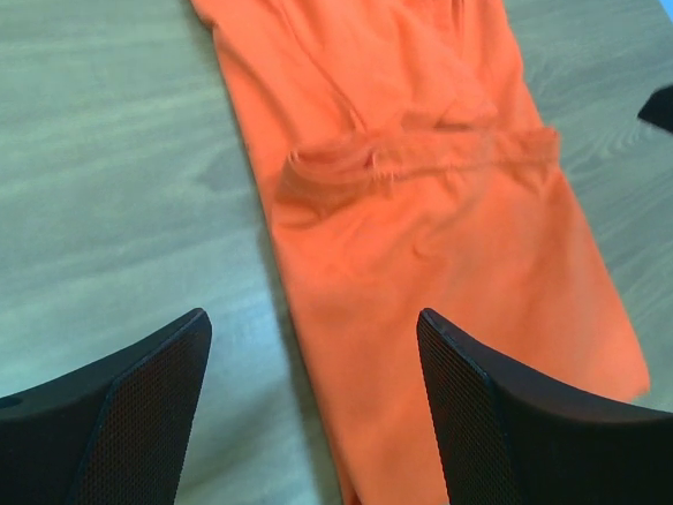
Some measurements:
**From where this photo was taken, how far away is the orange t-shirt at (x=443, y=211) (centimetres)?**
~25.5 centimetres

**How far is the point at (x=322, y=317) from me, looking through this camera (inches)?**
~8.4 inches

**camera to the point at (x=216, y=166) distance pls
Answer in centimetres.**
~22.9 centimetres

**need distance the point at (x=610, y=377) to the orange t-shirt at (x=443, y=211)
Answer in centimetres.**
~14.9 centimetres

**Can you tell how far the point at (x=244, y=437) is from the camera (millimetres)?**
~195 millimetres

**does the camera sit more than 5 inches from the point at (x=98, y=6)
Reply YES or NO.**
YES

